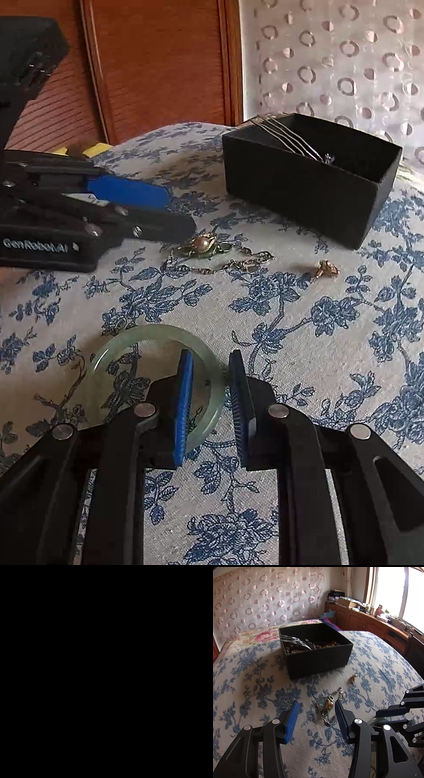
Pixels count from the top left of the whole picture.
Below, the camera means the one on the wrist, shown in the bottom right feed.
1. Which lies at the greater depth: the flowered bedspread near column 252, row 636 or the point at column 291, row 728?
the flowered bedspread near column 252, row 636
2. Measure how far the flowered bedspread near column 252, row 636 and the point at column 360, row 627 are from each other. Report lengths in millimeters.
1530 millimeters
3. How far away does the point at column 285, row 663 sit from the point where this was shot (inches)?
8.3 inches
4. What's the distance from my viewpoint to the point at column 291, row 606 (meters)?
1.645 meters
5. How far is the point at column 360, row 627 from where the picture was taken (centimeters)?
137.6 centimeters
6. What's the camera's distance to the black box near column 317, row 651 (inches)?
6.2 inches
